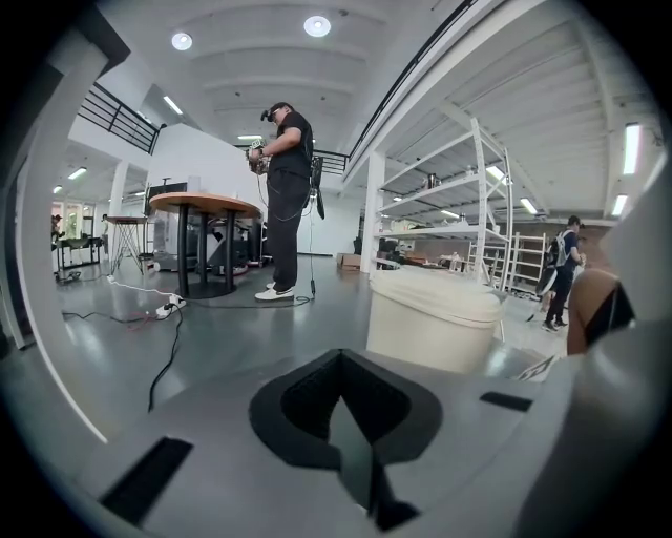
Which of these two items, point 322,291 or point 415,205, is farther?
point 415,205

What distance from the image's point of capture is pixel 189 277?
1451 millimetres

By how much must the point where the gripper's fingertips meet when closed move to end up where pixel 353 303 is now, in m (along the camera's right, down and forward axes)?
(0.126, 0.220, 1.185)

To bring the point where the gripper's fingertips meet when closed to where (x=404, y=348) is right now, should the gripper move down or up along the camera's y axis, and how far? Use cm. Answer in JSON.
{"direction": "down", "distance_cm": 9.6}

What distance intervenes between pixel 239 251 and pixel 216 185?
2.288 metres

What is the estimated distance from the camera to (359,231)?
615.6 cm

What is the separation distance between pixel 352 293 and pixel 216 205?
1406 millimetres

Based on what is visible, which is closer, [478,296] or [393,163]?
[478,296]

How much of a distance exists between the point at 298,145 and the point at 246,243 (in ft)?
5.170

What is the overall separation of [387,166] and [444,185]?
2457mm

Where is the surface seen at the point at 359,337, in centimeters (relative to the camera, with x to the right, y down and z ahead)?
(11.7, 35.3, 78.5)

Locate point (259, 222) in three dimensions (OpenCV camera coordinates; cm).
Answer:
(-131.1, -81.8, 247.4)

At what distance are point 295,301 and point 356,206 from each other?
5586mm

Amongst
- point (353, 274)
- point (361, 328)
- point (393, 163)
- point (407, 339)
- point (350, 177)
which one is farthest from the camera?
point (350, 177)

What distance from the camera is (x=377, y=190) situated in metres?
2.625

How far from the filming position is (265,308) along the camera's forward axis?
103.2cm

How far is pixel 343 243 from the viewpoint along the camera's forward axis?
609.5 centimetres

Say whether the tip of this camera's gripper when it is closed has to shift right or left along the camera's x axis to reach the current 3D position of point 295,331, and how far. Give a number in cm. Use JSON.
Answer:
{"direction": "left", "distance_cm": 22.7}

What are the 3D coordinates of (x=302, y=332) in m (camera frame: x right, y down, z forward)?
(-0.180, 0.328, 0.791)

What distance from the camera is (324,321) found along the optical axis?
94.7 centimetres

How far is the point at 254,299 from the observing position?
3.792ft

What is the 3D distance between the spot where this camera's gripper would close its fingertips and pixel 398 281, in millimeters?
217

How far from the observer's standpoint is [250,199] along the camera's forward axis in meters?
3.014

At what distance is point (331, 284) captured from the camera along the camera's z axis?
188.5cm

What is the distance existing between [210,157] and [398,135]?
3.934 meters

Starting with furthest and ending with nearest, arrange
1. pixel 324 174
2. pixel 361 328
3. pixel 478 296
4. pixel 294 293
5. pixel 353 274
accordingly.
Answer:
pixel 324 174 > pixel 353 274 > pixel 294 293 > pixel 361 328 > pixel 478 296

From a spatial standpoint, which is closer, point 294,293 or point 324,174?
point 294,293
